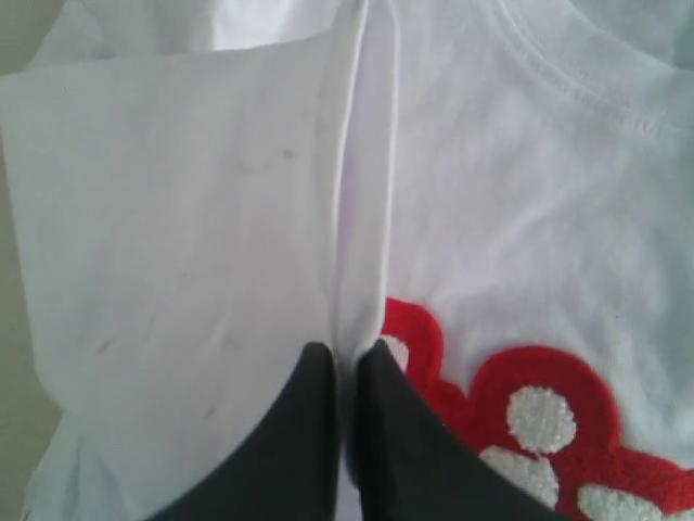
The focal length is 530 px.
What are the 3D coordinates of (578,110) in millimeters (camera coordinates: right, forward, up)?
(69, 160, 38)

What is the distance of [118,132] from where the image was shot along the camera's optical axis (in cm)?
18.1

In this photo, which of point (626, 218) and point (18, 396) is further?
point (18, 396)

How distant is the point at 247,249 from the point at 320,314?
0.032m

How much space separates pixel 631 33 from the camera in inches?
6.19

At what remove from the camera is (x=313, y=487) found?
6.5cm

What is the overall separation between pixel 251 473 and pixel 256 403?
102mm

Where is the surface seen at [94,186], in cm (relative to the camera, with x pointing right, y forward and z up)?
(-8.4, 18.1, 1.8)

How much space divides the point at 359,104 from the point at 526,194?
0.058 m

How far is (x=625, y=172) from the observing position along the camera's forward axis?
15.7cm

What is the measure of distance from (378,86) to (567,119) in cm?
5.8

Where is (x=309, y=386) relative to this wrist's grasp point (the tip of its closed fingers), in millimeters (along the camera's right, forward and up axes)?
(-6, -27, 6)

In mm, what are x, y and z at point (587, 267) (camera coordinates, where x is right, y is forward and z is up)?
(70, 155, -8)

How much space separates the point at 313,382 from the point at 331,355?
12 millimetres

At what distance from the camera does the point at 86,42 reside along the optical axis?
189 millimetres

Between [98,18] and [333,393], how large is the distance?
160 mm

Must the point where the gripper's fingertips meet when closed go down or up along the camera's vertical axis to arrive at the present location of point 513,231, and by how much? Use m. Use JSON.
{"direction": "up", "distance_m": 0.034}

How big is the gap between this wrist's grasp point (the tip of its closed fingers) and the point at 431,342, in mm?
50

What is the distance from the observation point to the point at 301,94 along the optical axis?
172 mm

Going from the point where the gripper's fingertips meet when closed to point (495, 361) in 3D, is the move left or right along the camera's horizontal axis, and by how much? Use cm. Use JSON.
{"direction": "right", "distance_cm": 4.4}

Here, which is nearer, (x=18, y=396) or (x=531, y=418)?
(x=531, y=418)

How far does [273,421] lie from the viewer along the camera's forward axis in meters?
0.083

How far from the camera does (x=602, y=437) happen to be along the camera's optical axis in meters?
0.146

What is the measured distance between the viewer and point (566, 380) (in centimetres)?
15.1
